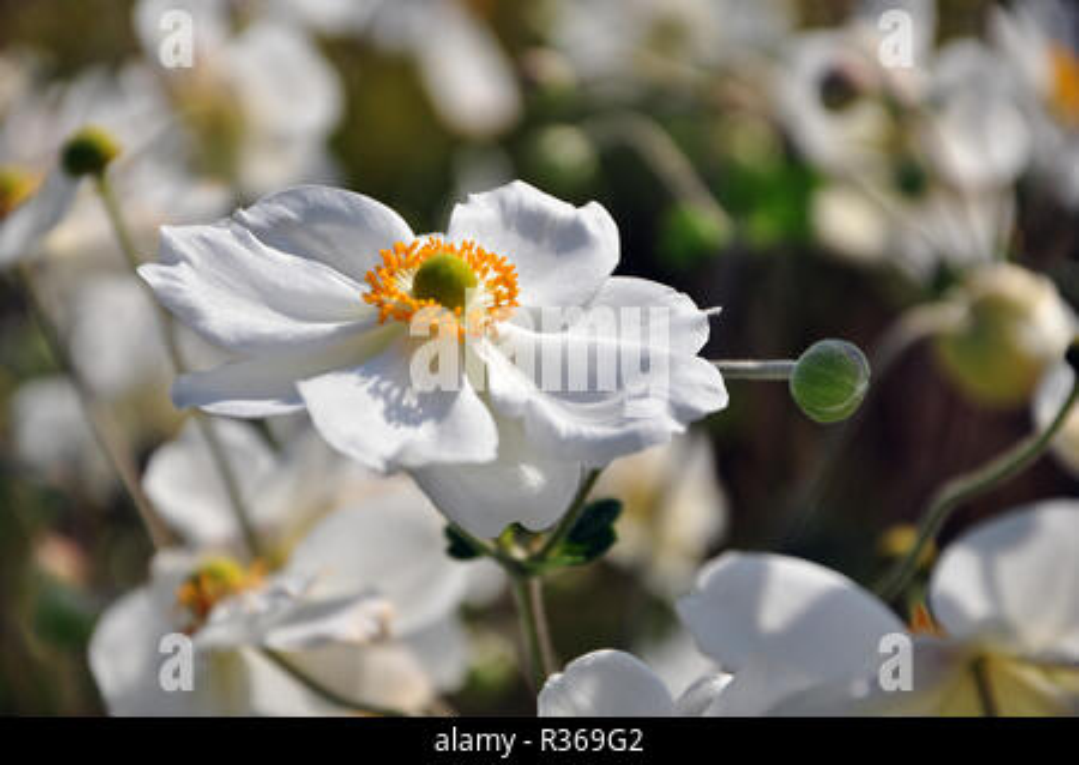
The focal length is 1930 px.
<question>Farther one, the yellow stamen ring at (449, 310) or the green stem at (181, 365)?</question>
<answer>the green stem</answer>
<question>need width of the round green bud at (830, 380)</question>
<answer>0.4in</answer>
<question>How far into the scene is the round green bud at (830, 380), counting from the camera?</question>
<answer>9.2in</answer>
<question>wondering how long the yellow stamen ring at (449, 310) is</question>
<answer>0.8in</answer>
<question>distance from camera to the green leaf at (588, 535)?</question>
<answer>9.8in</answer>
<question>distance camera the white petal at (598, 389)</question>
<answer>9.4in</answer>
